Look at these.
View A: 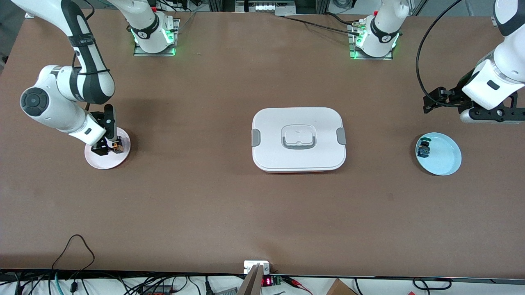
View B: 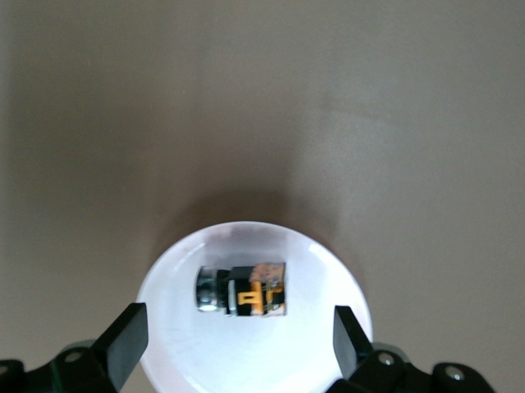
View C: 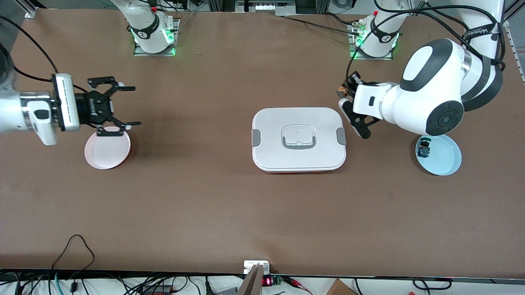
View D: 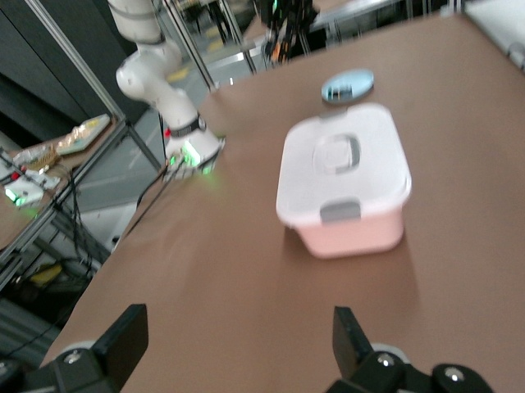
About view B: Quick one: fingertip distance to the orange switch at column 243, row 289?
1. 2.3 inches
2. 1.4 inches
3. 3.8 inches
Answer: 1.
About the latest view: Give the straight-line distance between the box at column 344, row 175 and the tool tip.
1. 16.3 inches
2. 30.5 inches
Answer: 1.
